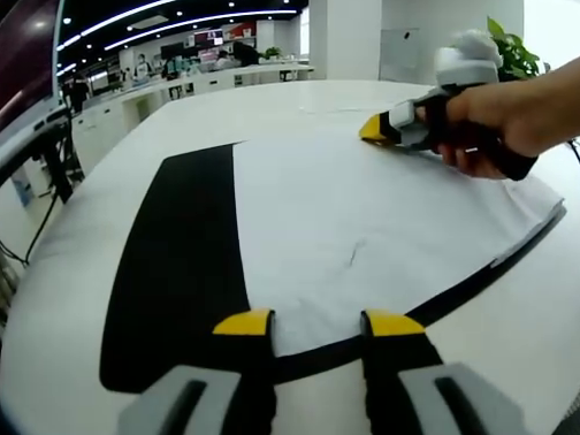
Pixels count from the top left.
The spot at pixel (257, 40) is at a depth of five thousand four hundred twenty-one millimetres.
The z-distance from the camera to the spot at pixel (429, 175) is two hundred eighteen millimetres.
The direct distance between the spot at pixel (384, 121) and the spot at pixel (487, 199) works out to one hundred forty-two millimetres.
